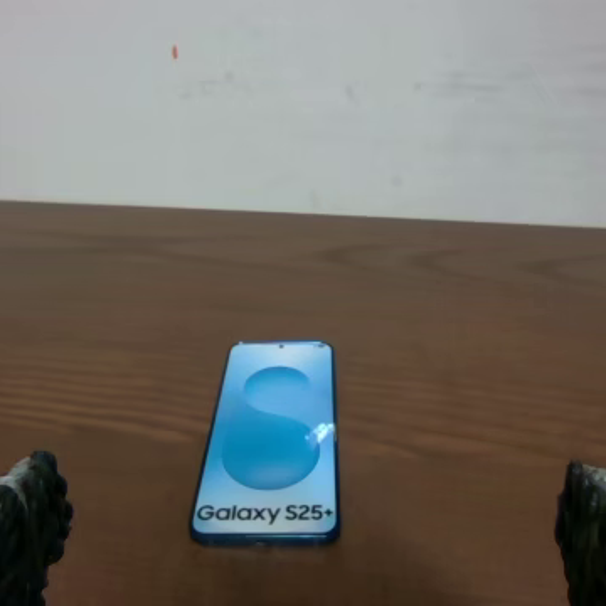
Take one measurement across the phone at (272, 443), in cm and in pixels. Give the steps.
Physical size ≈ 7.3 cm
Endpoints: (207, 443), (335, 443)
Size in the image = 335 - 207 = 128 px
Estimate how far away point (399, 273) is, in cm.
50.2
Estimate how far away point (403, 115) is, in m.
0.56
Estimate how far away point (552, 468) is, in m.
0.31
